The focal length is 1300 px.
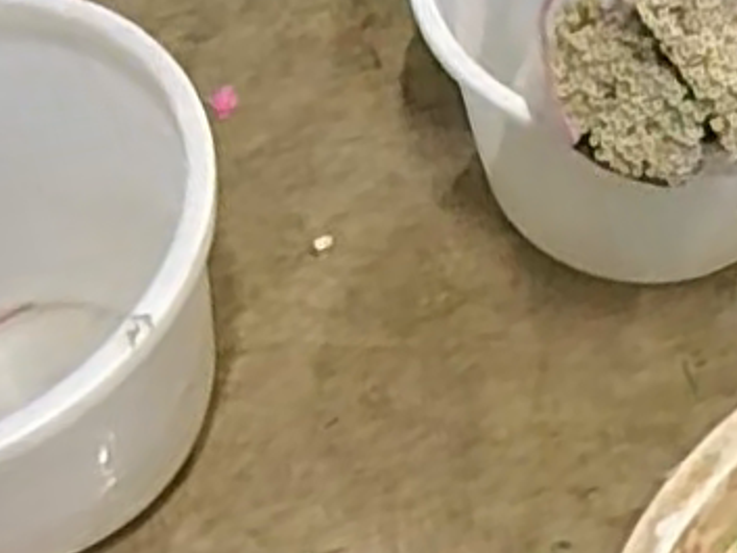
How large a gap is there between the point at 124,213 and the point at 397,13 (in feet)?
1.73

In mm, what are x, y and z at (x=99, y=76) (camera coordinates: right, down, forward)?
(-318, -238, 1560)

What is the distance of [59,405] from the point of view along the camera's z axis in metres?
1.16

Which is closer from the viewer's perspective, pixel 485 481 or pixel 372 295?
pixel 485 481

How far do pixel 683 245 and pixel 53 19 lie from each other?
0.78m

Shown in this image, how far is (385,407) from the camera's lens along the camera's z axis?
1.60m

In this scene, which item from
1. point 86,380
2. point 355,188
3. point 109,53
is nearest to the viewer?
point 86,380

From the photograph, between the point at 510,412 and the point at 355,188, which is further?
the point at 355,188

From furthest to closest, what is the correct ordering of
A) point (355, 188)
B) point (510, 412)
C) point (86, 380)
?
point (355, 188), point (510, 412), point (86, 380)

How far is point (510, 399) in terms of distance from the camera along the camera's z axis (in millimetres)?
1585

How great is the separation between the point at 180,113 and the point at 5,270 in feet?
1.63

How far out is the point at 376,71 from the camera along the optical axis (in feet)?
6.18

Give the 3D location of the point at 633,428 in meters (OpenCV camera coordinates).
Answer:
(0.316, 0.182, 1.539)

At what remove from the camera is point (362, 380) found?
5.322ft

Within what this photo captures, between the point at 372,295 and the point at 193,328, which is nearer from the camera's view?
the point at 193,328

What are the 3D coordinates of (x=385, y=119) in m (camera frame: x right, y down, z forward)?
(0.024, -0.223, 1.850)

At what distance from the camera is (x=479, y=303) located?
167.8 centimetres

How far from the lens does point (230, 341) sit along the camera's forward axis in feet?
5.49

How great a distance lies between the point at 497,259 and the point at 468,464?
307 millimetres

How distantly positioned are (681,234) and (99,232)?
73.7 centimetres

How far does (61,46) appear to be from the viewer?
1.52 m

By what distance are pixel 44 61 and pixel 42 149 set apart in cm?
12.5

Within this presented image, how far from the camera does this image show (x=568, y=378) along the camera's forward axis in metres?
1.59
